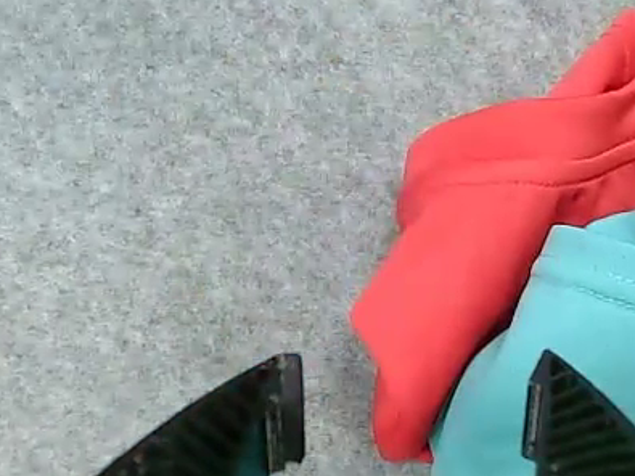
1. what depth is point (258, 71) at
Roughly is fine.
About 0.26 meters.
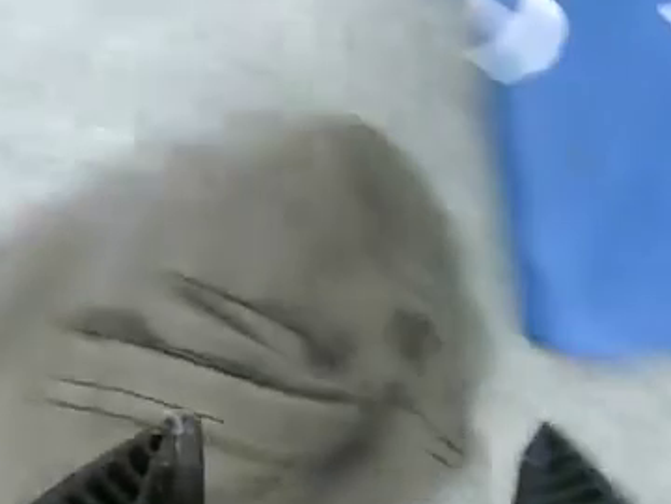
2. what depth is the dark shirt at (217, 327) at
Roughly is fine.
About 0.23 meters.
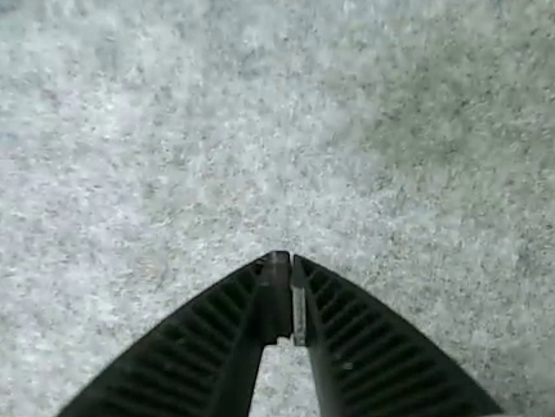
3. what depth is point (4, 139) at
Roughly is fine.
About 0.16 meters.
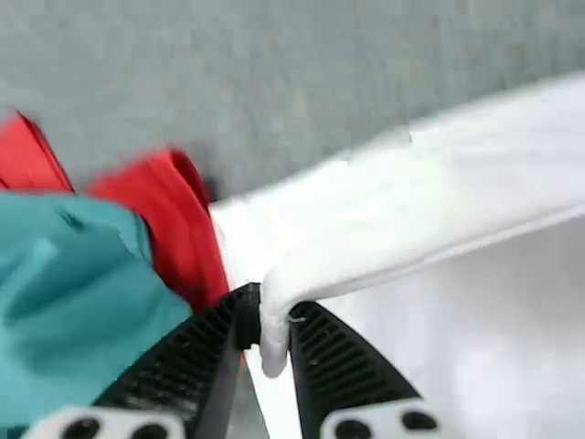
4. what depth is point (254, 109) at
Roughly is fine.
About 0.23 meters.
